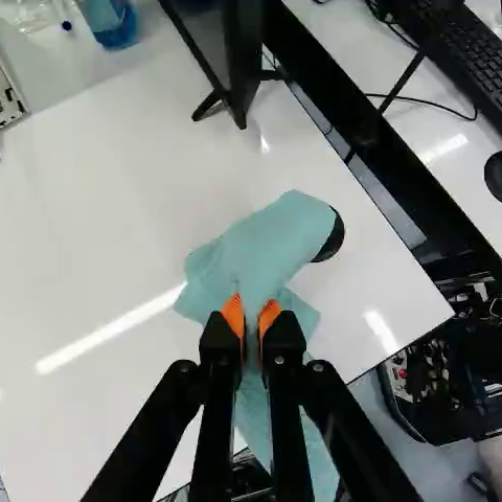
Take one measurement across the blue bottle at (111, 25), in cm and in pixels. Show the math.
Physical span ≈ 7.1 cm
Endpoints: (89, 25), (135, 25)
Span in pixels = 135 - 89 = 46 px
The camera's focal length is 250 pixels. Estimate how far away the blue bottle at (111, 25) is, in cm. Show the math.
Depth = focal length × physical span / span in pixels = 250 × 7.1 / 46 = 38.6 cm
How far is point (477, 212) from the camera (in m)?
0.334
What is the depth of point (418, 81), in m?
0.376
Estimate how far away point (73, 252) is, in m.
0.344
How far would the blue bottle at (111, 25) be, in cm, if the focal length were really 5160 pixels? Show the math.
Depth = focal length × physical span / span in pixels = 5160 × 7.1 / 46 = 796.4 cm
